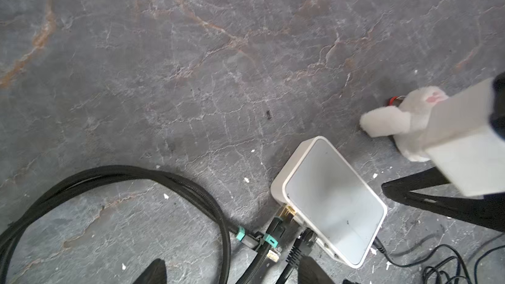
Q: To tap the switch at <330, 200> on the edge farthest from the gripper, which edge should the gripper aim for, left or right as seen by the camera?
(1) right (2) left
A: 1
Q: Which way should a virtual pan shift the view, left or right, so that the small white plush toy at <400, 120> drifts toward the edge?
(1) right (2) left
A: 2
